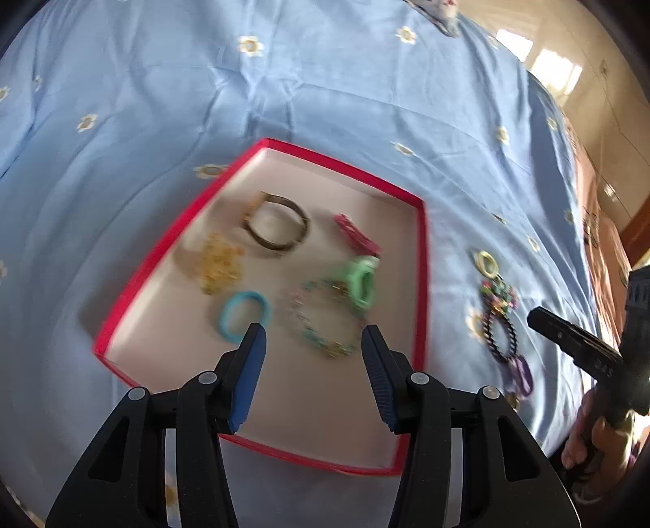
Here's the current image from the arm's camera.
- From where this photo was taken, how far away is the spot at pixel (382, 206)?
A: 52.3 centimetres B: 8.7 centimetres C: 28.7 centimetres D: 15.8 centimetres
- C
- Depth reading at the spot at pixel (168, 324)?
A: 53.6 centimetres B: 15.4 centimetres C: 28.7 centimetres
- B
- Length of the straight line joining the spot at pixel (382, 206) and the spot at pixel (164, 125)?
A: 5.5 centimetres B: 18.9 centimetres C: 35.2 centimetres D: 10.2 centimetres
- C
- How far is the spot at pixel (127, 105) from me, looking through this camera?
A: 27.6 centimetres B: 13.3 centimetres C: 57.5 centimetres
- A
